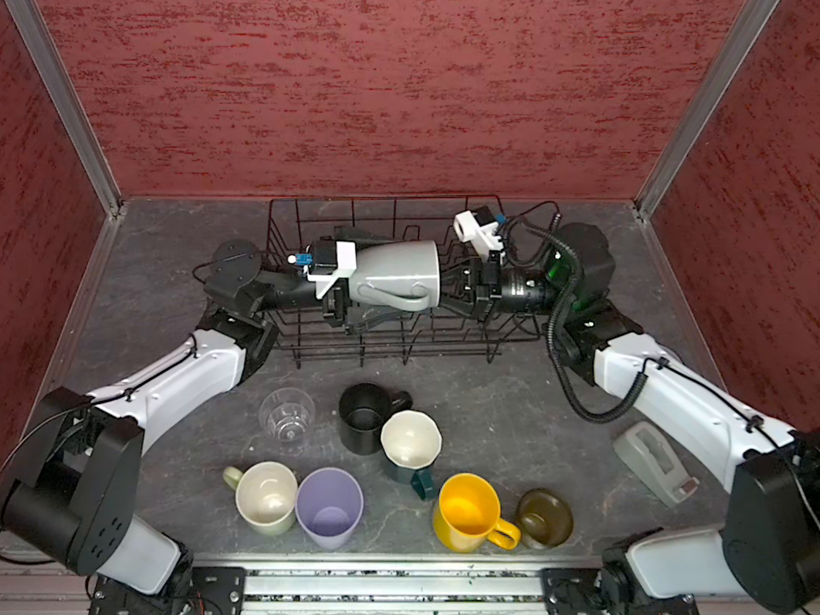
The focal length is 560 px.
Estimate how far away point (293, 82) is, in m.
1.04
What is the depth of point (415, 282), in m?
0.64
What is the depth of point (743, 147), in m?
0.98
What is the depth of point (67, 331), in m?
1.08
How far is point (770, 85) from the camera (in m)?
0.92
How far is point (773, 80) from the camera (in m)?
0.92
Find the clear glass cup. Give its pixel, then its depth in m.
(287, 416), 0.915 m
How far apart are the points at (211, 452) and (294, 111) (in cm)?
63.7
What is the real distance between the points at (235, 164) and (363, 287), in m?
0.65
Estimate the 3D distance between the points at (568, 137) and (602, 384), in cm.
67.8
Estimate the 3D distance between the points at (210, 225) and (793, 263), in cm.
104.2
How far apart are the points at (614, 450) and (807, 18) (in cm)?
72.4
